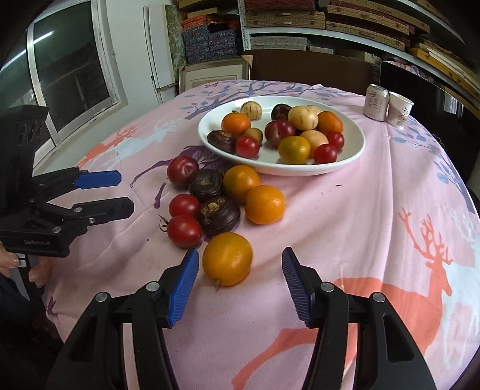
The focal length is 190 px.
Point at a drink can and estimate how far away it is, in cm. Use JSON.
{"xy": [376, 103], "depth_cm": 31.0}
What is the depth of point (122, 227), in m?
0.183
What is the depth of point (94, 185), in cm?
16.3
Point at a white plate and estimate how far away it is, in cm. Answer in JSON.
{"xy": [345, 162], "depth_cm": 17.5}
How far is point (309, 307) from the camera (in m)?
0.068
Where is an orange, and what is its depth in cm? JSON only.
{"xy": [227, 259], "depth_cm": 12.1}
